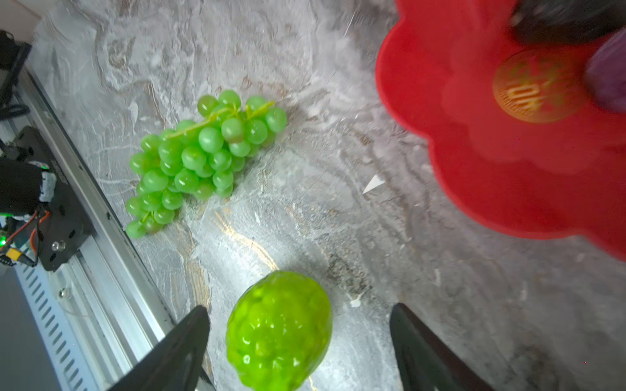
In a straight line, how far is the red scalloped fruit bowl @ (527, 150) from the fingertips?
20.6 cm away.
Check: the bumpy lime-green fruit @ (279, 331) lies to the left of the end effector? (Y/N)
Y
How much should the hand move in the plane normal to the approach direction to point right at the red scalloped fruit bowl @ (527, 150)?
Go 17.3 cm right and 4.0 cm up.
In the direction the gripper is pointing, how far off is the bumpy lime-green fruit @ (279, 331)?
1.9 cm forward.
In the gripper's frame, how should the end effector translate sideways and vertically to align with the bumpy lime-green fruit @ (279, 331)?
Move 1.4 cm left and 3.9 cm down.
